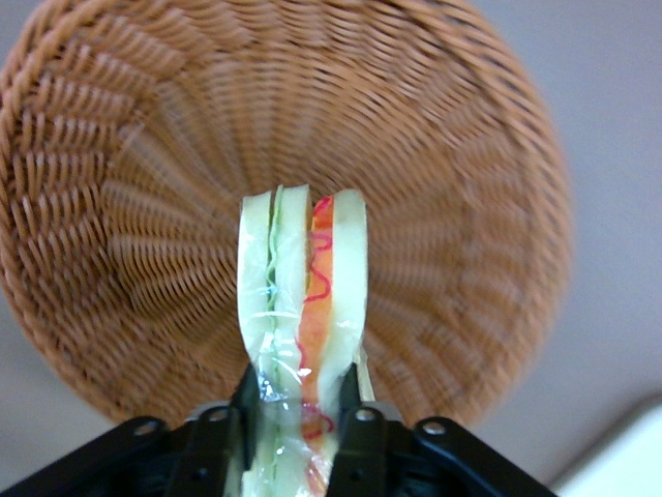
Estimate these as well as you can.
[request] Could you estimate how far the sandwich at (x=302, y=300) is from the camera? Answer in centimetres. A rough figure will do. Tell me briefly.
[reply] Roughly 14 centimeters from the viewpoint.
[request] What is the depth value of point (x=14, y=304)? Answer in centimetres. A rough figure will do. Tell me briefly.
[reply] Close to 22 centimeters.
[request] distance from camera to point (x=304, y=478)? Answer in centimetres. A rough figure will do. Tell me briefly.
[reply] Estimated at 14 centimeters.
[request] How far does point (x=57, y=464) lie from the point of view of this shot? Answer in centimetres. A rough figure will do. Tell me briefly.
[reply] It's about 10 centimeters away.
[request] distance camera point (x=130, y=209)
Answer in centimetres. A rough figure will do. Tell me briefly.
[reply] Estimated at 24 centimeters.
